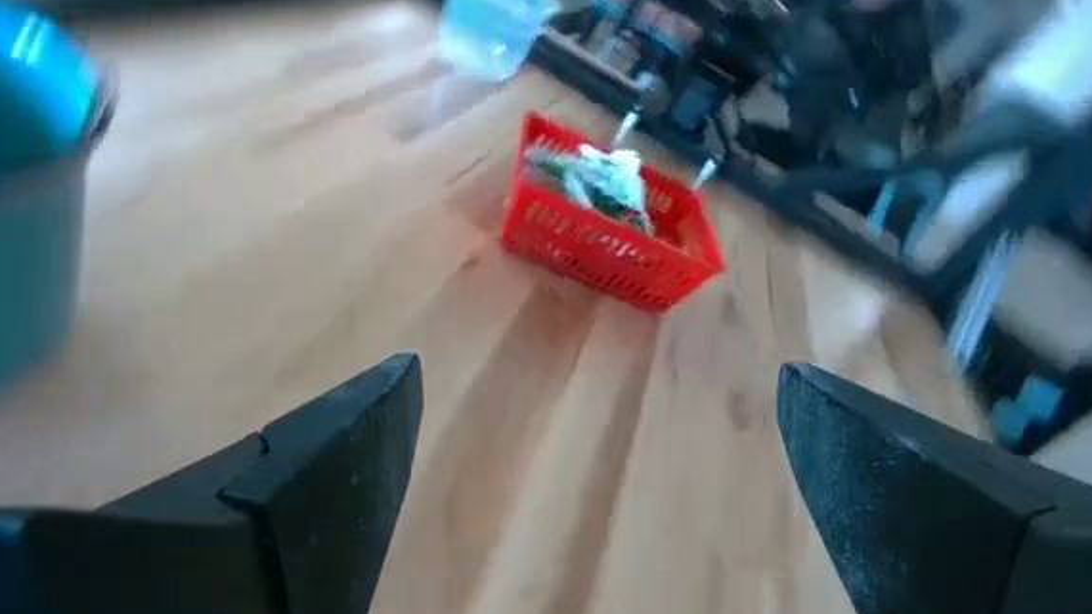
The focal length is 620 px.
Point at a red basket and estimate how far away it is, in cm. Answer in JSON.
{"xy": [649, 268], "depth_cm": 40.6}
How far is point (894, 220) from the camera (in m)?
0.767
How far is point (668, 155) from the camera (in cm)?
71.3
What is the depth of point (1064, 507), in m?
0.060
